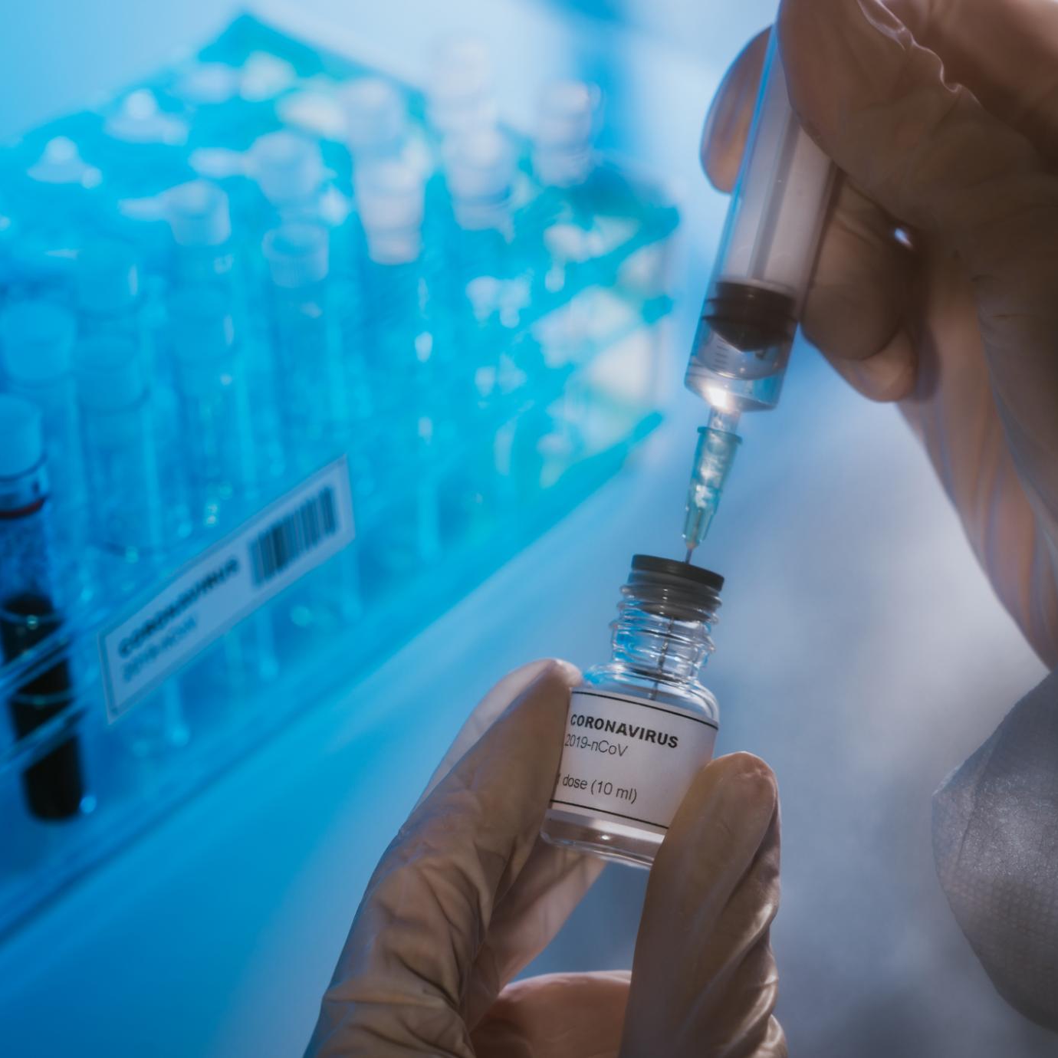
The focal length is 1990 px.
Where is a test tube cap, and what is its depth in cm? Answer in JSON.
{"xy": [390, 210], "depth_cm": 46.5}
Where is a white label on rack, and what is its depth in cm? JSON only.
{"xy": [225, 586], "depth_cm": 43.2}
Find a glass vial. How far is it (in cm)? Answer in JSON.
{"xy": [25, 584], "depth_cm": 40.7}
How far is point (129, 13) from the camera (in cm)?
60.4
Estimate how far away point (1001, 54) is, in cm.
42.7
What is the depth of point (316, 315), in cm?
46.2
